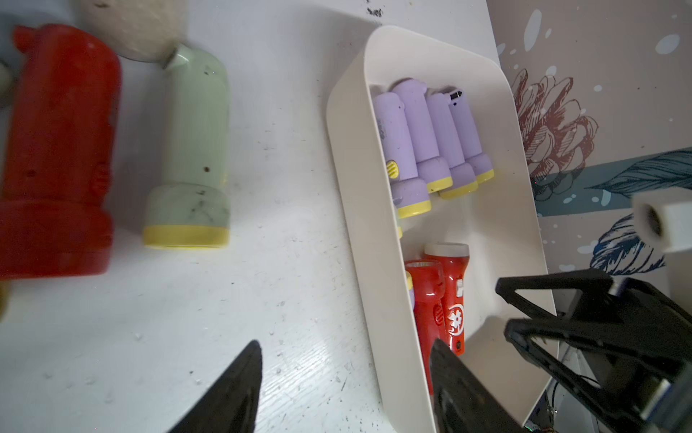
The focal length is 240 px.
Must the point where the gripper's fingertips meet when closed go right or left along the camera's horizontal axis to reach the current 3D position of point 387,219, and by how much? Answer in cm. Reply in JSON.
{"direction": "right", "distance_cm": 3.2}

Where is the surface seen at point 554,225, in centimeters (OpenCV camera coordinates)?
(46.8, 2.9, 53.9)

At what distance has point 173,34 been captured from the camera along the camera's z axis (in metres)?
0.156

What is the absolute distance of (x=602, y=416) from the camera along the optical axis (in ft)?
0.490

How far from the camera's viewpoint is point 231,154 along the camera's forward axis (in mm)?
192

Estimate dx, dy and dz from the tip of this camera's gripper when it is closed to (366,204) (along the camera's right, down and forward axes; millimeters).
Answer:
(18, -56, 102)

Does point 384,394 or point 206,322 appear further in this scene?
point 384,394

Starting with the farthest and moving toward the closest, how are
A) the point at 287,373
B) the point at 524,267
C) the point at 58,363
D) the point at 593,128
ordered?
the point at 593,128 → the point at 524,267 → the point at 287,373 → the point at 58,363

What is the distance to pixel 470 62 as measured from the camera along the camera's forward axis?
0.918 feet

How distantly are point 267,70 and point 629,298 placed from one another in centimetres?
33.6

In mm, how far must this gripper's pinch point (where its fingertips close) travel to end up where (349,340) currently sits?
151

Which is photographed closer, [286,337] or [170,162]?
[170,162]

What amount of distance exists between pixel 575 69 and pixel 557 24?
9.0cm

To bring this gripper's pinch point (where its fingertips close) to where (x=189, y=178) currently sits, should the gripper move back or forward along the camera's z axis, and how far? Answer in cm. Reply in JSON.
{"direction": "forward", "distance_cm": 4.7}

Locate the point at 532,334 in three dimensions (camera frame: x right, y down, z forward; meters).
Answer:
(0.130, 0.080, 0.168)

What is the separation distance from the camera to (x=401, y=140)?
9.64 inches

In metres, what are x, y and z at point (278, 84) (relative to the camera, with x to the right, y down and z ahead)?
(-0.060, -0.108, 0.220)

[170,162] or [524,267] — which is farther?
[524,267]

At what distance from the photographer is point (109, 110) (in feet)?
0.442

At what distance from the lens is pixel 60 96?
0.120 meters

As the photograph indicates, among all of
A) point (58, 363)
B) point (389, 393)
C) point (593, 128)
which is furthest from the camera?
point (593, 128)

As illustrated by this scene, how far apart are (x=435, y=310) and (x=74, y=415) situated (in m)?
0.261

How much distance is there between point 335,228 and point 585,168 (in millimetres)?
549

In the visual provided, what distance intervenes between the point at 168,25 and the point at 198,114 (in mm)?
54

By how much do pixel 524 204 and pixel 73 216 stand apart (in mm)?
411

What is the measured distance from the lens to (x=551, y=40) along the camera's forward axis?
1.560ft

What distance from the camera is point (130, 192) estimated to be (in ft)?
0.512
